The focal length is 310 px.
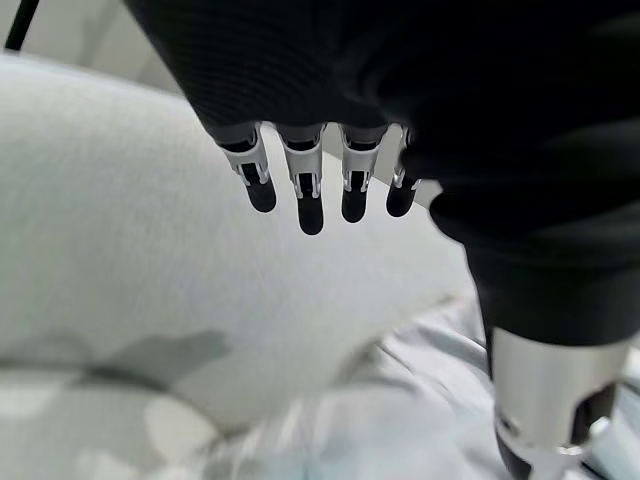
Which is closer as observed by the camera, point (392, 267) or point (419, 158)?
point (419, 158)

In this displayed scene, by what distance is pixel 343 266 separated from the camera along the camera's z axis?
0.36 metres

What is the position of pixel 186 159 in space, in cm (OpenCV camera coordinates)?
(-11.6, -8.1, 25.9)

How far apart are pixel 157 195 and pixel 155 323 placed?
0.387ft

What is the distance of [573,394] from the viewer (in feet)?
0.23

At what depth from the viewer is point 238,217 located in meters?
0.30

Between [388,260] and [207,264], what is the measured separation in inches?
8.06

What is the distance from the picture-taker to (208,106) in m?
0.08

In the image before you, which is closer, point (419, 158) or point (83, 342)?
point (419, 158)

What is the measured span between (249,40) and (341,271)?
1.002 feet

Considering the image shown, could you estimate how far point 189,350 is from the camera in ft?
1.01

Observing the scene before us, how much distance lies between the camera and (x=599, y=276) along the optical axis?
5.4 cm

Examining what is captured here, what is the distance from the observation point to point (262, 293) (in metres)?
0.33

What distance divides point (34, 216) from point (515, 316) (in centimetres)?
30.1

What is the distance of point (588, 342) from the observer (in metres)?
0.06

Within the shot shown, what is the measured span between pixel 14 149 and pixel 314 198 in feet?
0.70

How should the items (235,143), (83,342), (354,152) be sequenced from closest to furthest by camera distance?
1. (235,143)
2. (354,152)
3. (83,342)

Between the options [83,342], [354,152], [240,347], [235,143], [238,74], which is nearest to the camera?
[238,74]

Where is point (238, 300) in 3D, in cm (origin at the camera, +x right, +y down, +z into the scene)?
(-9.1, 4.4, 32.1)

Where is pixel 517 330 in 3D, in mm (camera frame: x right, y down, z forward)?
(41, 16, 68)

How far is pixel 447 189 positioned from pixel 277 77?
0.136ft

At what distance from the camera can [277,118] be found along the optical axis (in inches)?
3.08

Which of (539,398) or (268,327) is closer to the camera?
(539,398)
